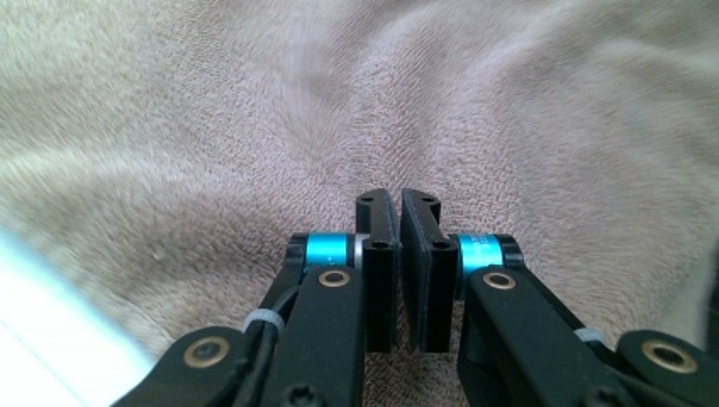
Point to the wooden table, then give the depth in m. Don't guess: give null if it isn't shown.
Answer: null
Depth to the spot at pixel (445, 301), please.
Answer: about 0.080 m
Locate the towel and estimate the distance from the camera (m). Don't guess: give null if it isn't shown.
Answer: (255, 128), 0.150 m
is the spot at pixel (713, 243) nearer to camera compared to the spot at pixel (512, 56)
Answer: yep
